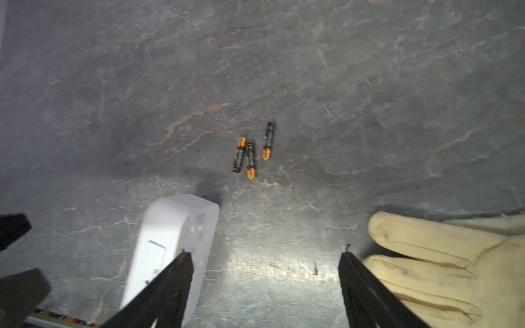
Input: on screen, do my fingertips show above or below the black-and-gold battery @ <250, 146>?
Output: below
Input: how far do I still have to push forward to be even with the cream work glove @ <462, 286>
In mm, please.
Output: 37 mm
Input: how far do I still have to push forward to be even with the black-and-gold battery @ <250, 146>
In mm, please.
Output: 156 mm
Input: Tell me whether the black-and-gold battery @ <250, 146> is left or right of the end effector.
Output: left
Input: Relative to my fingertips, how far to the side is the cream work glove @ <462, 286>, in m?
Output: 0.174 m right
